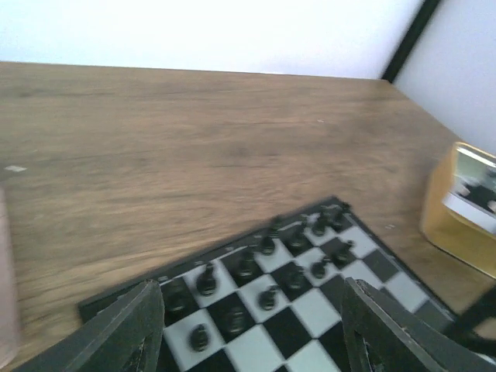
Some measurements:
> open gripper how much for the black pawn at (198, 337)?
0.5 inches
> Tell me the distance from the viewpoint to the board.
9.0 inches
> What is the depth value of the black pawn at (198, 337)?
8.2 inches
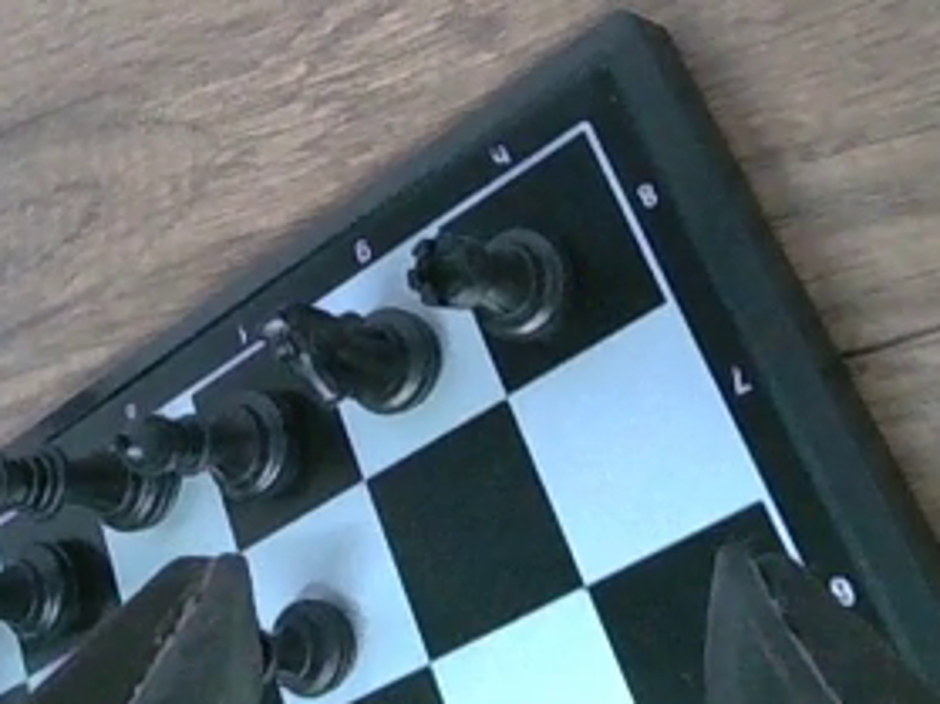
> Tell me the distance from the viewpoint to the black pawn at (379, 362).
8.3 inches
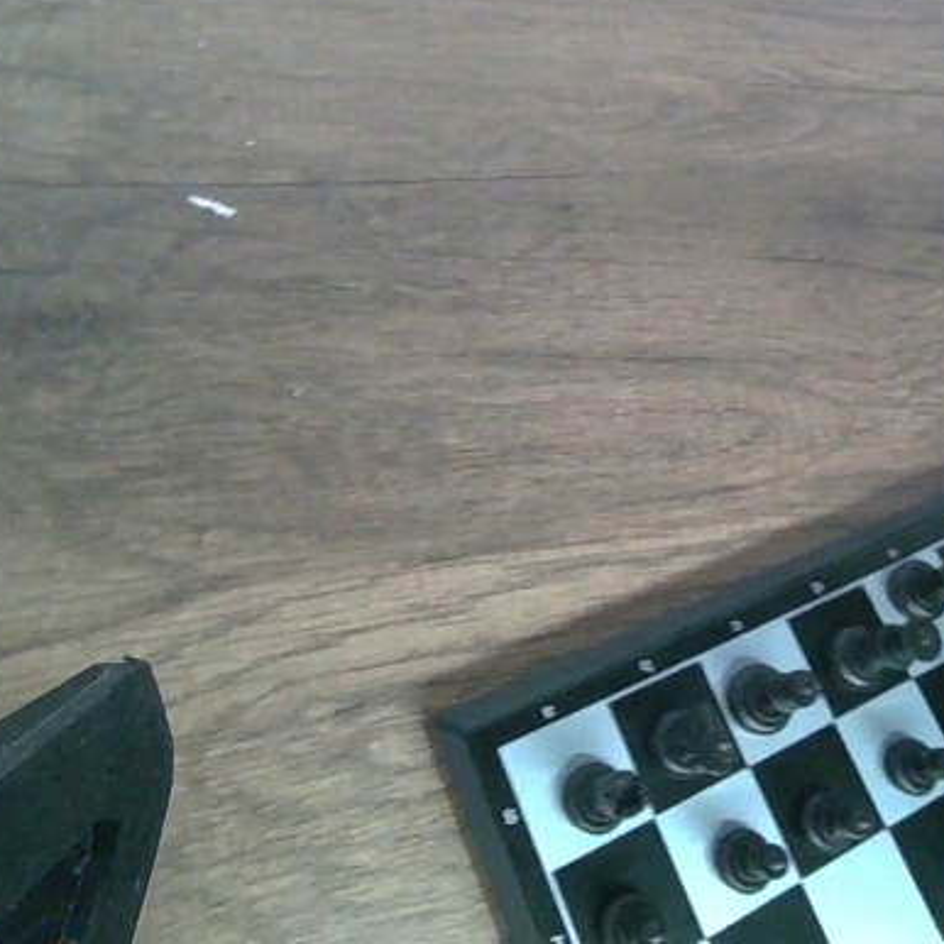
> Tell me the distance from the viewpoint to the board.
10.5 inches
